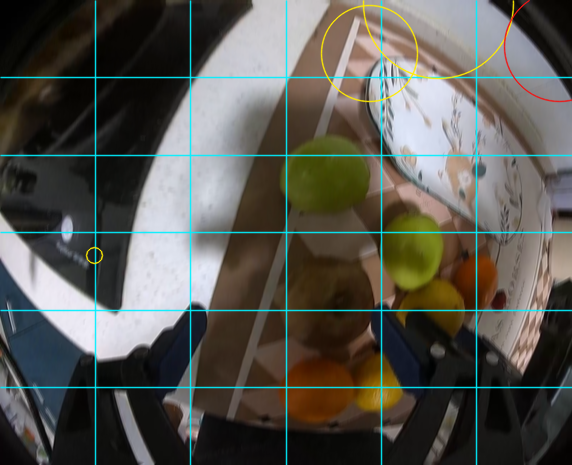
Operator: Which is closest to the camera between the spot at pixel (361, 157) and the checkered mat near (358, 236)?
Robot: Closer: the spot at pixel (361, 157)
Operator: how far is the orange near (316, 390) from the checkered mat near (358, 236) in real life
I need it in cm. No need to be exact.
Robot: It's about 13 cm.
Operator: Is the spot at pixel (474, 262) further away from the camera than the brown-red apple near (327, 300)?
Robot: Yes.
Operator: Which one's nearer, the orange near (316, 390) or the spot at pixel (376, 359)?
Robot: The closer one is the orange near (316, 390).
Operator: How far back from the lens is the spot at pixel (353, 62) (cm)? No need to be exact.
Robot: Its depth is about 17 cm.
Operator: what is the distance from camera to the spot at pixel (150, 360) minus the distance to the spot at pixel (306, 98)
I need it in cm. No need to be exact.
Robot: -11 cm, approximately.
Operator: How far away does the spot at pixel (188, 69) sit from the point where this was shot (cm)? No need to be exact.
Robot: The camera is 15 cm from the spot at pixel (188, 69).
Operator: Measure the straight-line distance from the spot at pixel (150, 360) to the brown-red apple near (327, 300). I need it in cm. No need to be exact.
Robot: Just about 10 cm.
